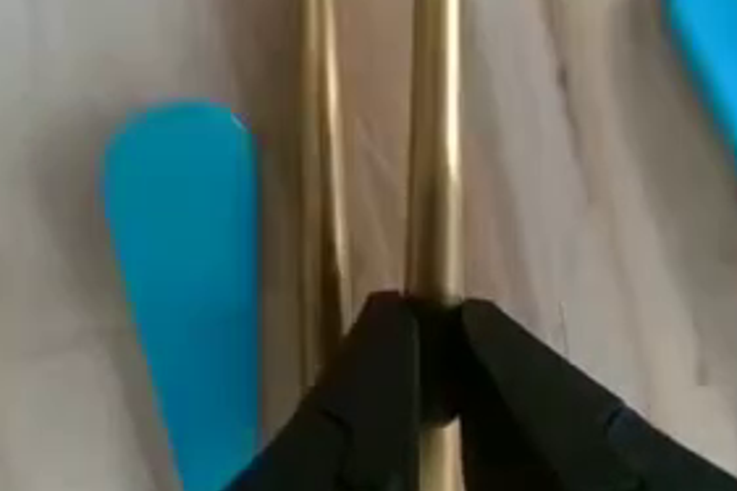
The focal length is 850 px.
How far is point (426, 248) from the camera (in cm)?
10.9
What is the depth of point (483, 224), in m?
0.124
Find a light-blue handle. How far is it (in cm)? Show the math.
Position in the image: (179, 171)
Opposite edges: (131, 305), (255, 303)
Span in pixels = √((255 − 131)² + (305 − 303)²) = 124 px
Real span ≈ 1.7 cm
Depth = focal length × real span ÷ span in pixels = 850 × 1.7 ÷ 124 = 11.7 cm
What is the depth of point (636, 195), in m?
0.127
